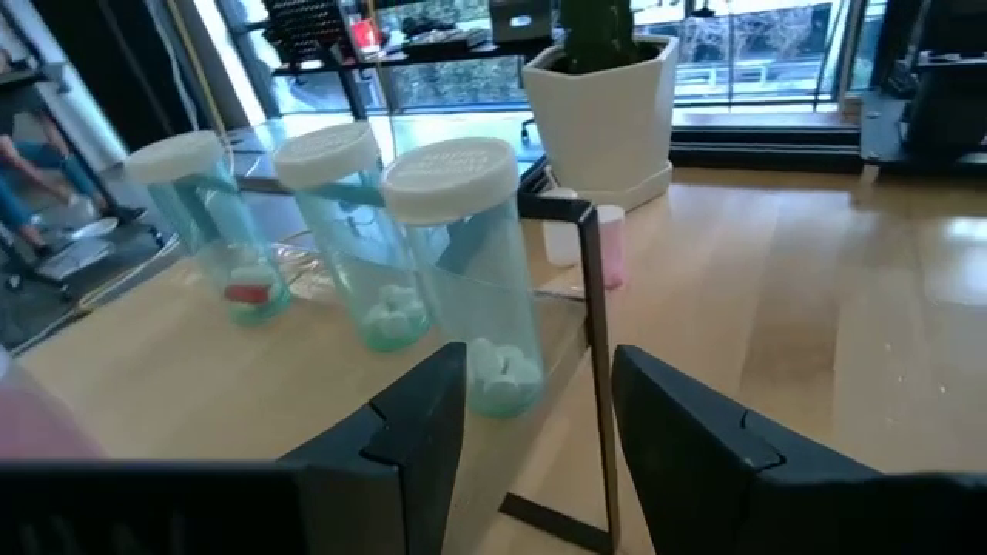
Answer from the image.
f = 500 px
the white cap located at (333,151) L/R ... left
